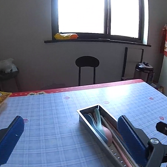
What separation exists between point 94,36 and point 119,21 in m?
0.479

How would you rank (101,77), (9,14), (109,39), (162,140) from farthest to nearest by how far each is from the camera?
(101,77), (109,39), (9,14), (162,140)

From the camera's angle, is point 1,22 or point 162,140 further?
point 1,22

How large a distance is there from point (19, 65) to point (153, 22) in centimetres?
202.4

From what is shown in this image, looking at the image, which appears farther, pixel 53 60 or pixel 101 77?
pixel 101 77

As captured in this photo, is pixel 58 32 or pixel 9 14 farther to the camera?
pixel 58 32

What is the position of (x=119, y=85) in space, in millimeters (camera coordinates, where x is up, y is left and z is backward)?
(-12, -216, -685)

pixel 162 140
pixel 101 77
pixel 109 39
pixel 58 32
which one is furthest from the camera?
pixel 101 77

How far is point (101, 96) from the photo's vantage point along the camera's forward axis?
0.566 metres

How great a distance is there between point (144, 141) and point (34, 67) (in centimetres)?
128.2

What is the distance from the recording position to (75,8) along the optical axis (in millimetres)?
1200

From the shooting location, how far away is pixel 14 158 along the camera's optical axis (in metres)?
0.233

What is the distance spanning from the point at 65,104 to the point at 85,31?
1.150 m

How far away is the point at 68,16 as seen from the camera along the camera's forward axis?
121.5 centimetres

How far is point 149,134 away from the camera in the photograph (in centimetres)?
34.2

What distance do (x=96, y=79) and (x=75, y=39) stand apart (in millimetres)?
589

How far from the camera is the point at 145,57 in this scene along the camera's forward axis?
5.438 ft

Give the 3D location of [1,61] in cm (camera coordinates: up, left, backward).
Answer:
(20.8, 75.9, -88.2)

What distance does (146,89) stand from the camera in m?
0.653

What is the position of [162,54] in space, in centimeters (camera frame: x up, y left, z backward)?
(51.8, -142.8, -169.3)

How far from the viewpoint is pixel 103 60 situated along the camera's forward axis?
1449mm

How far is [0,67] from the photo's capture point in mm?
855

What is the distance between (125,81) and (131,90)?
123 mm
